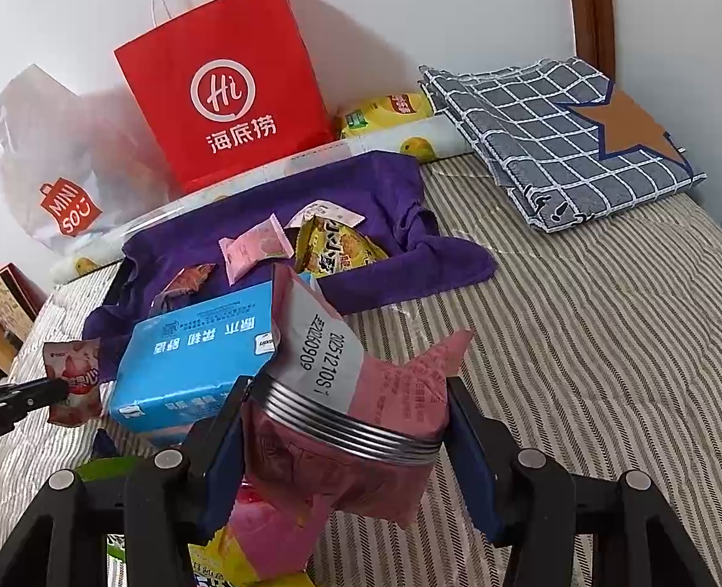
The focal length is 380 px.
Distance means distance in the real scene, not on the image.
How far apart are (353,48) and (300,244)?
379 millimetres

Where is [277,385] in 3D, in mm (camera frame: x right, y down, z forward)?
(-20, 23, 90)

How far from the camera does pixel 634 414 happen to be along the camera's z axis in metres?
0.184

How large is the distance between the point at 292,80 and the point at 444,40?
10.27 inches

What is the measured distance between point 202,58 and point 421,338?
1.322 ft

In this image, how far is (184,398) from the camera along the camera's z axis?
0.209 meters

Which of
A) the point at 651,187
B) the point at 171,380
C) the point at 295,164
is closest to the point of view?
the point at 171,380

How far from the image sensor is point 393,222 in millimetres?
348

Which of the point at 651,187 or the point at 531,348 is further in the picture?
the point at 651,187

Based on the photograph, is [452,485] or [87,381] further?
[87,381]

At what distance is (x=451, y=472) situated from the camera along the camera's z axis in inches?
7.69

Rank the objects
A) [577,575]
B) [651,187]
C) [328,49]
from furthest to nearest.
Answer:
1. [328,49]
2. [651,187]
3. [577,575]

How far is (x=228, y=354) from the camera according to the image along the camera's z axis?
0.220 m

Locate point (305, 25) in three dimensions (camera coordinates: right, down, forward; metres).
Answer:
(-0.077, -0.387, 0.451)

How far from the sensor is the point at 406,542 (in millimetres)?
173

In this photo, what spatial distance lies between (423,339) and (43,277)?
34.83 inches

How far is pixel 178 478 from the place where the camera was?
65 mm

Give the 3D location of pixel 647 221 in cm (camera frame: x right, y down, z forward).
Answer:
(28.4, -7.0, 29.6)

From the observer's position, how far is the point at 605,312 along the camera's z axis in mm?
243

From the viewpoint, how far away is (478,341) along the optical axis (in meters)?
0.256

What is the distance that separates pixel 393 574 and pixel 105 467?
0.617 ft

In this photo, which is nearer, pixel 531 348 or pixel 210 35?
pixel 531 348

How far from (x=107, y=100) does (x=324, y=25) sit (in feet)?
1.189
